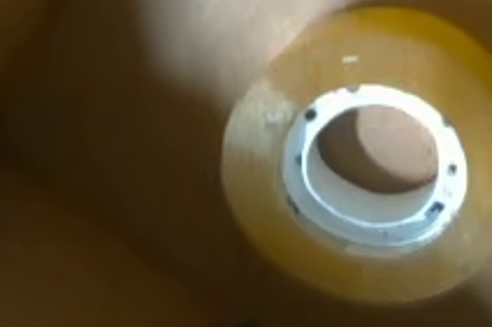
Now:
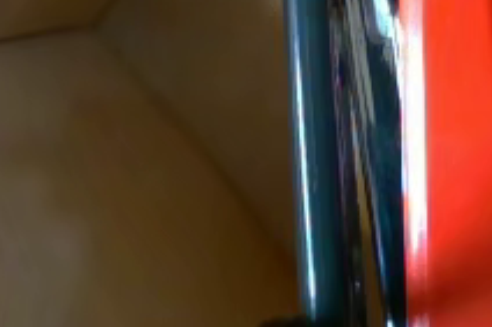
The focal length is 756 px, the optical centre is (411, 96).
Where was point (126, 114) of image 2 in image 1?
[39, 224]
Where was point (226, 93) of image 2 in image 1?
[139, 176]
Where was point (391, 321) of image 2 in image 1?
moved
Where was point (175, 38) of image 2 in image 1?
[69, 132]
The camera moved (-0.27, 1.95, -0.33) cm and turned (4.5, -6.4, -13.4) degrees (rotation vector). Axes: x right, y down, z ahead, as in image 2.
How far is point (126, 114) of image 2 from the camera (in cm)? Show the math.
Same point in image 1: (39, 224)
Lens distortion: small
With the camera's turn undone = (39, 224) rotated by (-4.5, 6.4, 13.4) degrees = (109, 200)
Parallax in y = 200 - 114 = 86 px
Pixels from centre = 200 - 96 = 104 px
Depth = (focal length * move down - pixels from centre * move ahead) / parallax = (756 * 1.95 - 104 * (-0.33)) / 86 = (1474.2 - (-34.32)) / 86 = 1508.52 / 86 = 17.5 cm
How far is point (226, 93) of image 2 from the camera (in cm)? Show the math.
Same point in image 1: (139, 176)
Lens distortion: small
With the camera's turn undone = (139, 176) rotated by (-4.5, 6.4, 13.4) degrees = (211, 178)
Parallax in y = 178 - 93 = 85 px
Pixels from centre = 178 - 96 = 82 px
Depth = (focal length * move down - pixels from centre * move ahead) / parallax = (756 * 1.95 - 82 * (-0.33)) / 85 = (1474.2 - (-27.06)) / 85 = 1501.26 / 85 = 17.7 cm
